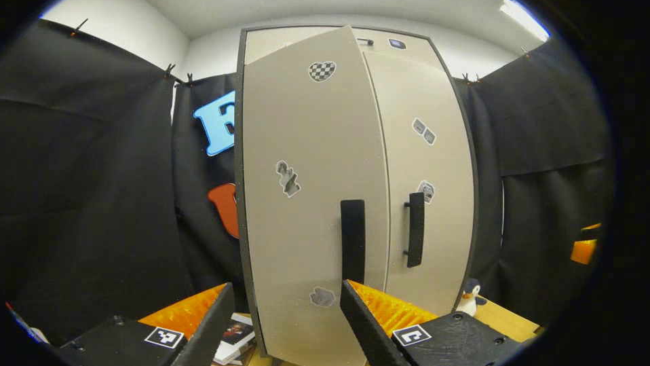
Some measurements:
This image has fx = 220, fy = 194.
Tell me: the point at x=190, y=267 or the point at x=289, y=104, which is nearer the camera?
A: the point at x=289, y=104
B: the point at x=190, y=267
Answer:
A: the point at x=289, y=104
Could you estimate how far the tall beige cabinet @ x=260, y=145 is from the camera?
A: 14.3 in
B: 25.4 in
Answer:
A: 14.3 in
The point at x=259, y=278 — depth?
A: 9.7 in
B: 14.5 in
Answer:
B: 14.5 in
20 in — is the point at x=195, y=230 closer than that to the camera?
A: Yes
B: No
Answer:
B: No
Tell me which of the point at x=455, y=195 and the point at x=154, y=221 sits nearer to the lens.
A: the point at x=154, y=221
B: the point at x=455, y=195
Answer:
B: the point at x=455, y=195
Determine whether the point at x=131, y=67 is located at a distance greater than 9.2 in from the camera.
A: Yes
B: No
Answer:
A: Yes
